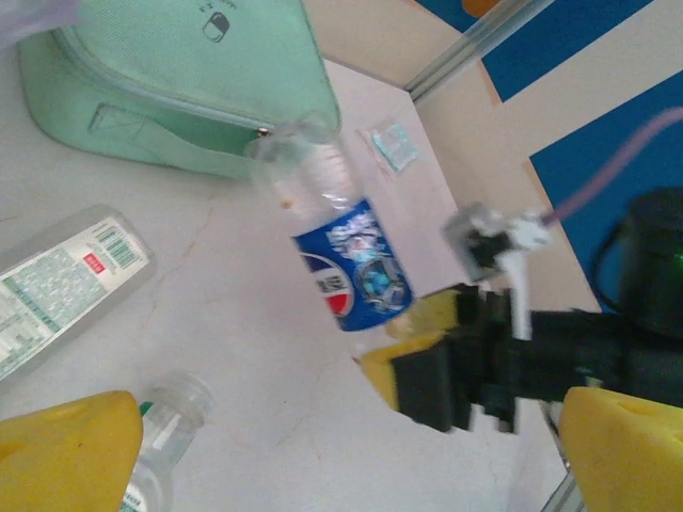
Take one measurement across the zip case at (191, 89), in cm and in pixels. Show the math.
Physical span ~ 26.3 cm
Endpoints: (25, 89), (331, 89)
Span in pixels = 331 - 25 = 306 px
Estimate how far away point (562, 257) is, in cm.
69.0
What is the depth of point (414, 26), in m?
0.686
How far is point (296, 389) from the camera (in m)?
0.373
